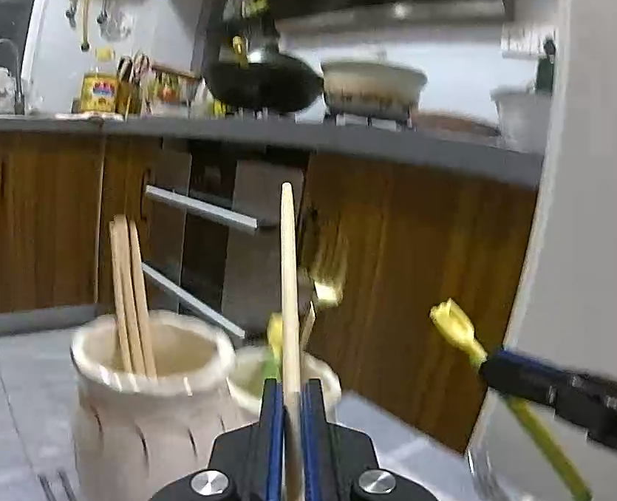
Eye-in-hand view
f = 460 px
Input: Report the depth value at pixel 192,423. Measure in m. Digits only.
Output: 0.20
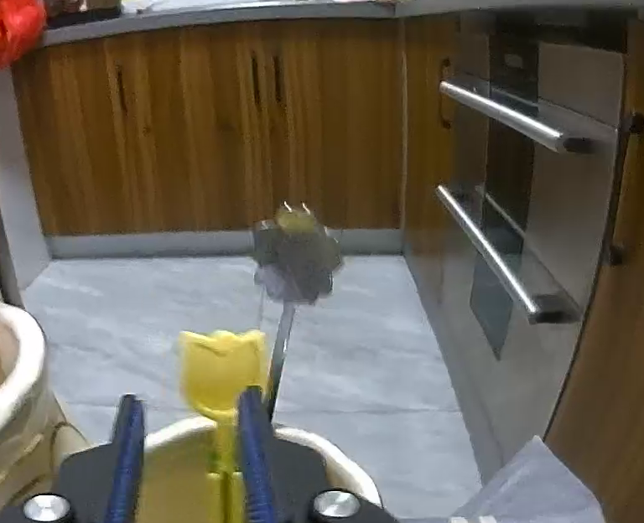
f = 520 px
Input: Report the depth value at pixel 526,65. Measure in m. Digits only.
Output: 0.66
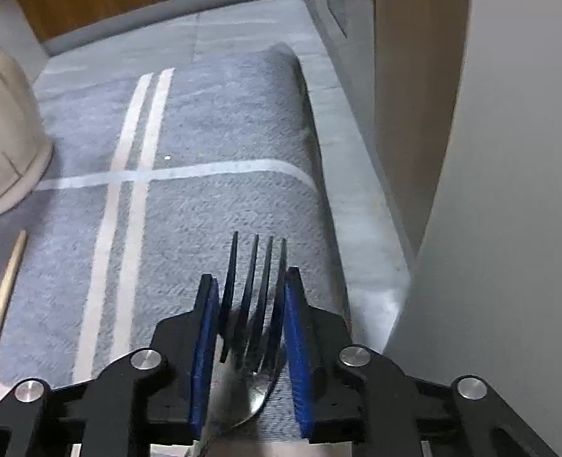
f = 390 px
Input: Report the depth value at pixel 520,106. Measure in m. Digits only.
Output: 0.08
